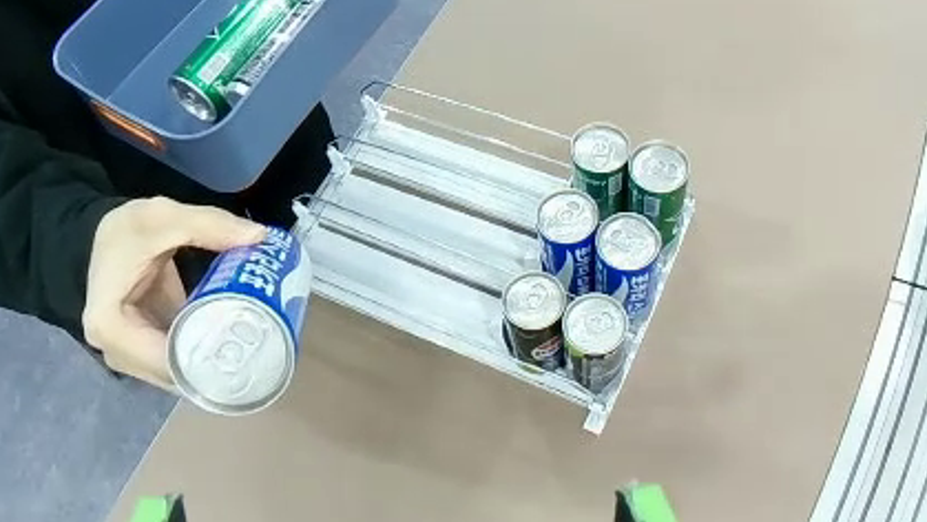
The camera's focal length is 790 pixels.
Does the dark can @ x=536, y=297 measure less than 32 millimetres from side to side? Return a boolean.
false
